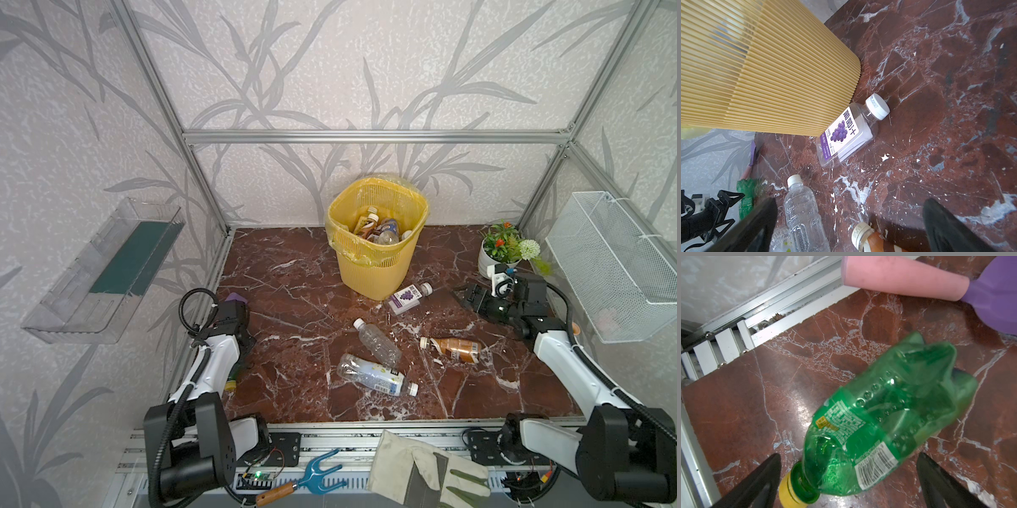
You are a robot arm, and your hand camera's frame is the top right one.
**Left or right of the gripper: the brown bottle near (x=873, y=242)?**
Right!

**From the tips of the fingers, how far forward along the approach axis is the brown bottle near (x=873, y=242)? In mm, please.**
Roughly 47 mm ahead of the tips.

